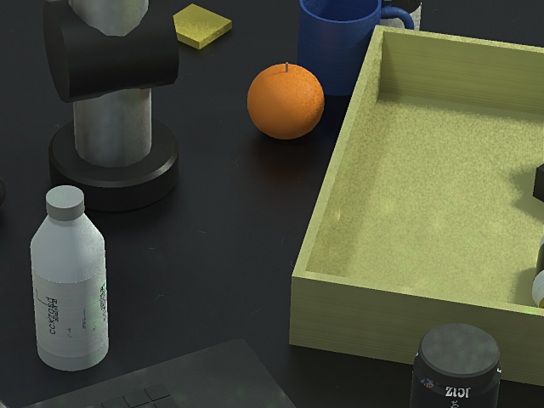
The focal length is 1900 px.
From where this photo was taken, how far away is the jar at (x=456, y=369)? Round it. about 1.4 m
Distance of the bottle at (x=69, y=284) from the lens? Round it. about 1.5 m
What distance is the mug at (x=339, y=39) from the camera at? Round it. about 1.9 m
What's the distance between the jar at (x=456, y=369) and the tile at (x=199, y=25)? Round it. about 0.7 m
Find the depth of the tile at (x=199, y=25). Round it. about 2.0 m
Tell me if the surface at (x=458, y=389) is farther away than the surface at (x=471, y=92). no
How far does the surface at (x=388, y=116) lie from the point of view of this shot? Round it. about 1.9 m
